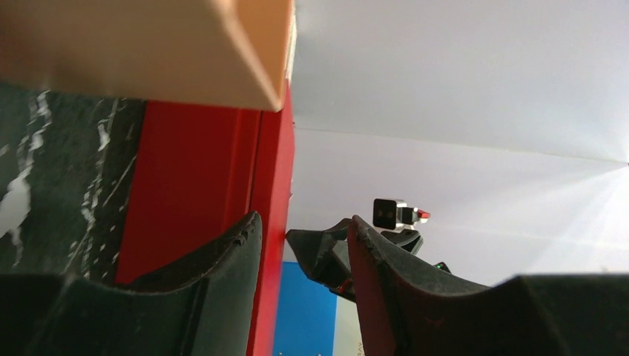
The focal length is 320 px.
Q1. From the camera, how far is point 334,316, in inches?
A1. approximately 28.5in

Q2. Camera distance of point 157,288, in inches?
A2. approximately 2.5in

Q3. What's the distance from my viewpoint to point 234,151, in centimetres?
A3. approximately 18.6cm

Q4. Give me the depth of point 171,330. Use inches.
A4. approximately 2.1in

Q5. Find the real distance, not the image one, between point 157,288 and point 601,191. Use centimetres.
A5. approximately 116.3cm

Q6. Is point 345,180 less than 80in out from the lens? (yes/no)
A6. yes

